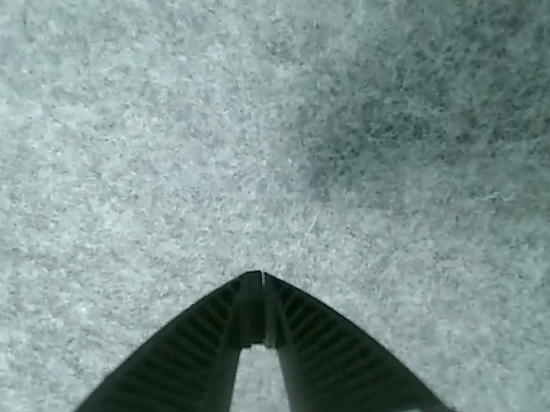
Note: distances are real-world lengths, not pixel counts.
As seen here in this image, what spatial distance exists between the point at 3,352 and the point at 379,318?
0.476 ft

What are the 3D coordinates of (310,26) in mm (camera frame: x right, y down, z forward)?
(11, -53, 141)

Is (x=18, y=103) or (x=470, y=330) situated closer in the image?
(x=18, y=103)

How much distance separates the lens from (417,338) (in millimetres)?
177

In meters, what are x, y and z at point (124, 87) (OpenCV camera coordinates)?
(-0.047, -0.037, 0.149)

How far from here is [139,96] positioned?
0.493 feet

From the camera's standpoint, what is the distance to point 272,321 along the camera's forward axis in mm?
121

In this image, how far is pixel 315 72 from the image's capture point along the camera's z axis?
0.145 m

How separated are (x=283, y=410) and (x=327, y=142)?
0.369 ft

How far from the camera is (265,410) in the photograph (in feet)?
0.638

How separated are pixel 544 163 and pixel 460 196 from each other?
2.8cm

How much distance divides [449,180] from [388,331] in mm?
62

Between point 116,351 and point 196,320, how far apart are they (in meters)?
0.089

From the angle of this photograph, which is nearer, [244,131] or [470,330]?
[244,131]

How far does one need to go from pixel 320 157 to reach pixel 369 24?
43mm

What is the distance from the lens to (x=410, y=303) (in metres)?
0.173

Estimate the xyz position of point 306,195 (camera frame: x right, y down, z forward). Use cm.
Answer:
(1.1, -0.4, 15.9)

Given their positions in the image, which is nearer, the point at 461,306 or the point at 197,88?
the point at 197,88

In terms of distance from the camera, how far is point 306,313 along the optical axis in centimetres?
11.5

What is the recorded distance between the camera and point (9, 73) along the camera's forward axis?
149 millimetres

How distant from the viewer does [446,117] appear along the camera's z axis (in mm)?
148
